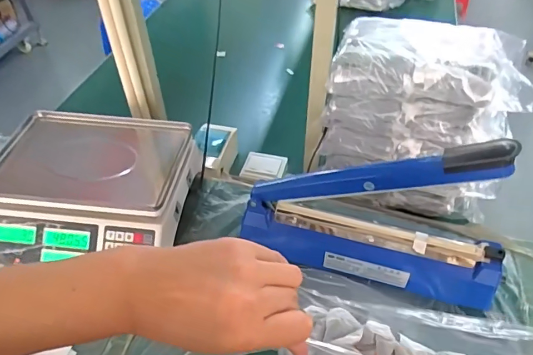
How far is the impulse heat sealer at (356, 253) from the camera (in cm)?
60.0
